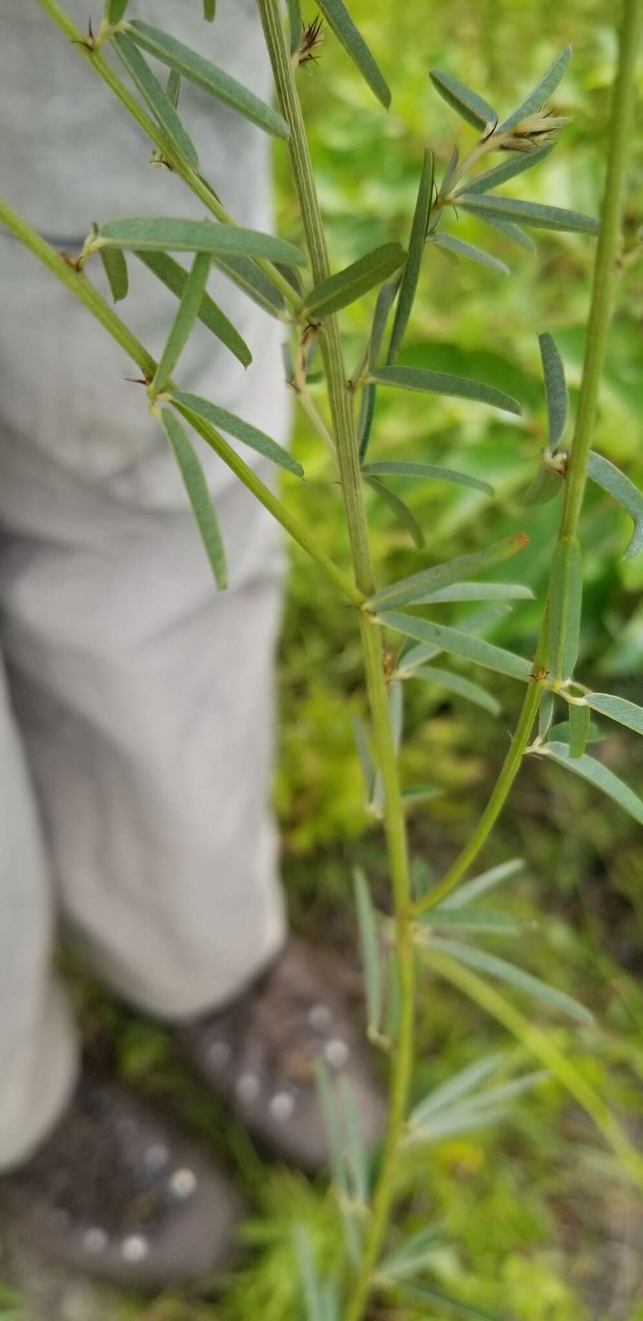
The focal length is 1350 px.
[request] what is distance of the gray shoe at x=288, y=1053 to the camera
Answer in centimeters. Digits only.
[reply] 73.1
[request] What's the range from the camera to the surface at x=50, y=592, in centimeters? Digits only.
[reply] 49.8
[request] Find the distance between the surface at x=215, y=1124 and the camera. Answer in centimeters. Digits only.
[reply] 73.9
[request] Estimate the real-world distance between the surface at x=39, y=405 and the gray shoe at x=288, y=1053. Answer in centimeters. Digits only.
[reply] 42.9
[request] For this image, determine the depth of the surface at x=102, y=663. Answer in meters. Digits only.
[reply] 0.513
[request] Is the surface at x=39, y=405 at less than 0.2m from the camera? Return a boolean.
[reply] False
